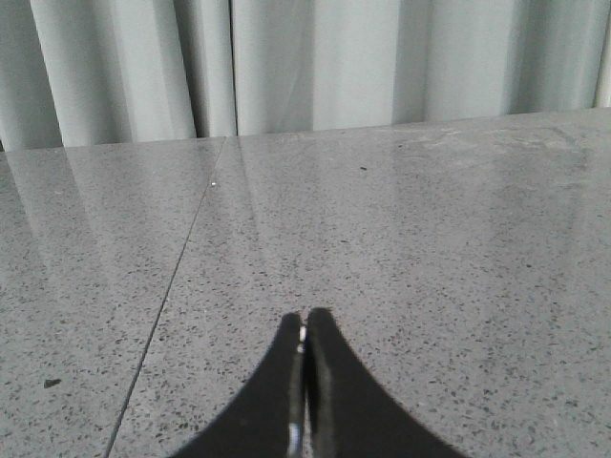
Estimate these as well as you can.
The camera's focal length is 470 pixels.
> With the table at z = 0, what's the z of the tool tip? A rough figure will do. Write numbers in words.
nine centimetres
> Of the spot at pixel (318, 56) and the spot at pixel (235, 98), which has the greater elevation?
the spot at pixel (318, 56)
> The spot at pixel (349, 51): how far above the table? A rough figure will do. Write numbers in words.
ten centimetres
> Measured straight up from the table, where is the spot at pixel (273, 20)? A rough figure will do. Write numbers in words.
fifteen centimetres
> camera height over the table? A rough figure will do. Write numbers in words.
sixteen centimetres
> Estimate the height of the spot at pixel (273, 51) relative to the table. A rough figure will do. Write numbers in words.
eleven centimetres
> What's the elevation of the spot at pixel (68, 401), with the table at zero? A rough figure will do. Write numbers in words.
zero centimetres
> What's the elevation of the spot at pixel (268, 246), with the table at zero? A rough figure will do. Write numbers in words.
zero centimetres
